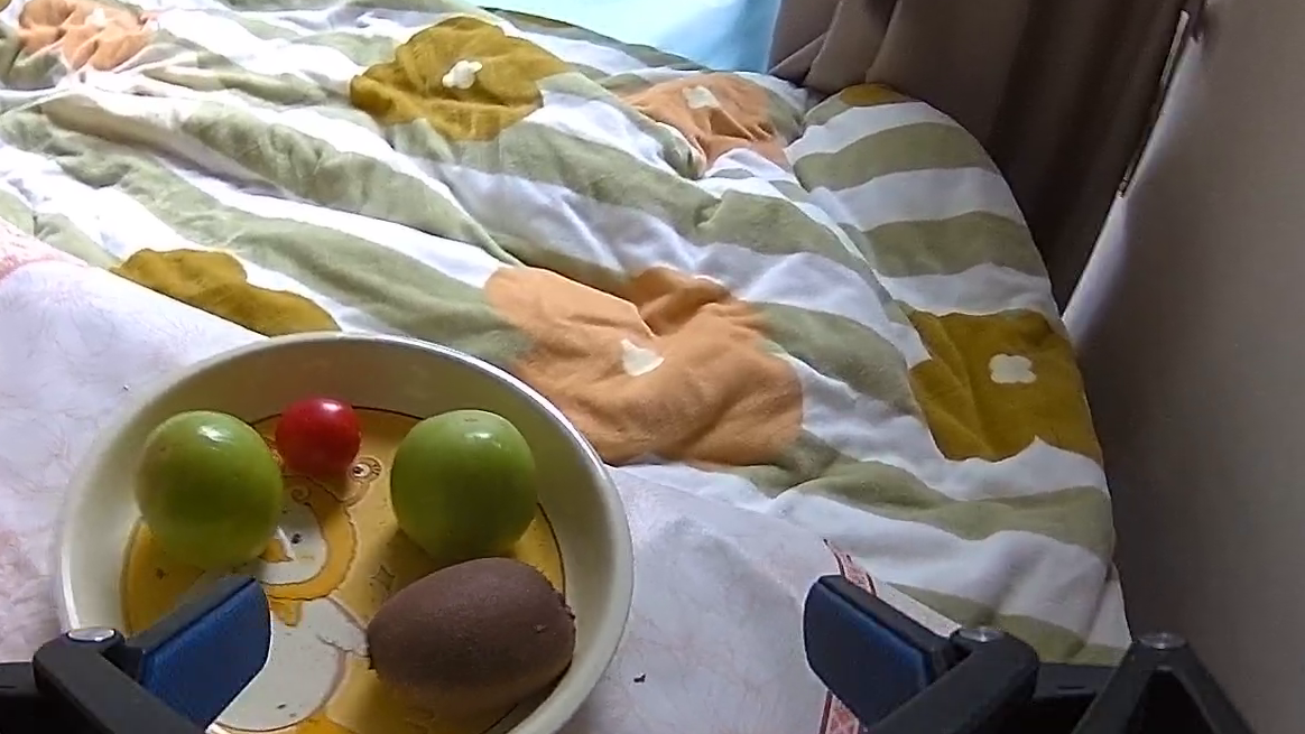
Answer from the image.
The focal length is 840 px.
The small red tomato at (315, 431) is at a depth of 30.9 cm.
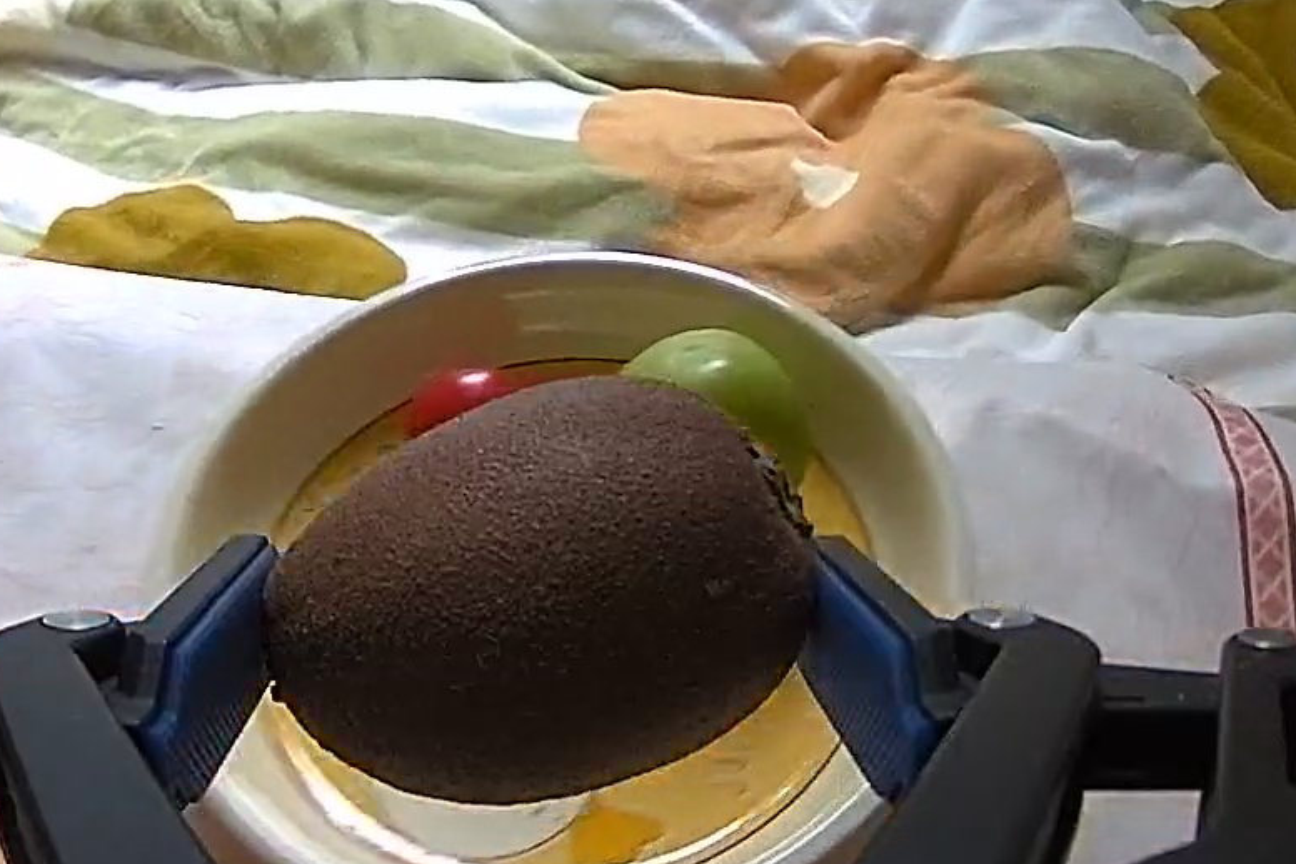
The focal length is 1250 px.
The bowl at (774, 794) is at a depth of 26.0 cm.
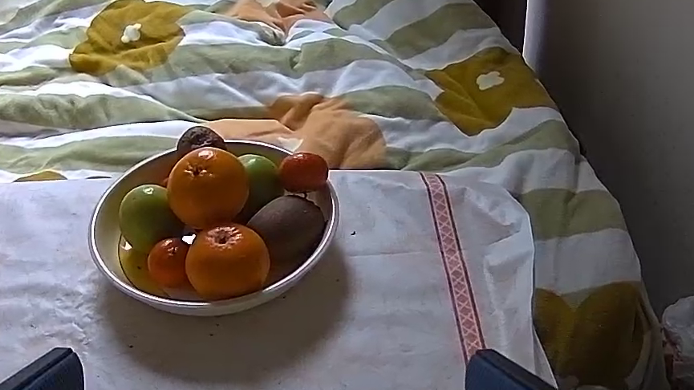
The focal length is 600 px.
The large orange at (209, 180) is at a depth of 43.1 cm.
